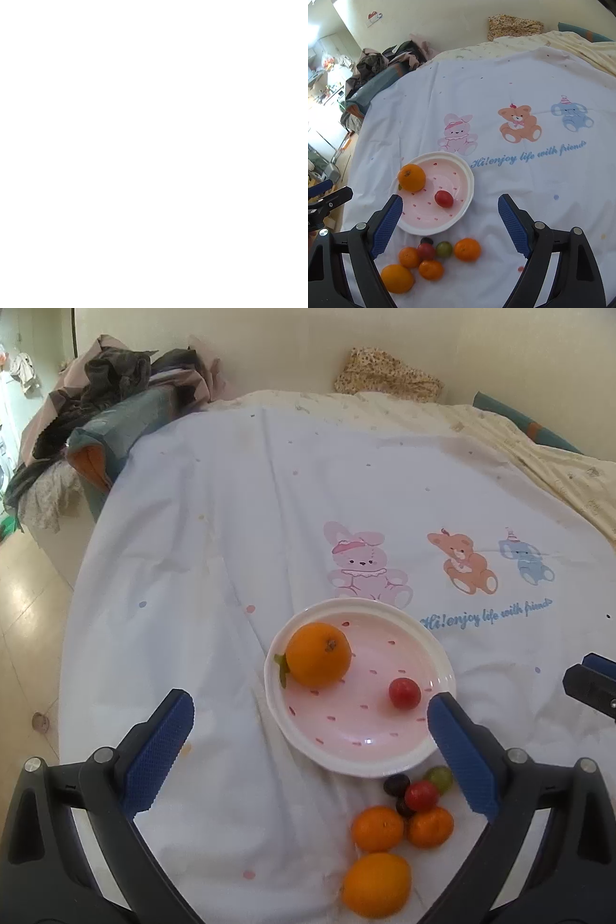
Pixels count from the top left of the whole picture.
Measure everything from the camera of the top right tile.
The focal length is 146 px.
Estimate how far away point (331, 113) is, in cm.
188.7
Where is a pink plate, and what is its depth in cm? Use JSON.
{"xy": [467, 175], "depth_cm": 29.5}
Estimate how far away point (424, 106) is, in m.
0.513
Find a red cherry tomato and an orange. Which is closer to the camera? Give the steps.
Red cherry tomato: at (443, 198), depth ~ 27.2 cm
Orange: at (411, 177), depth ~ 30.3 cm
Comparison: 27.2 < 30.3
Answer: red cherry tomato
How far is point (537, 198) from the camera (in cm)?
21.7
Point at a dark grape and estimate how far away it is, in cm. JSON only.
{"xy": [427, 240], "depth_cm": 24.1}
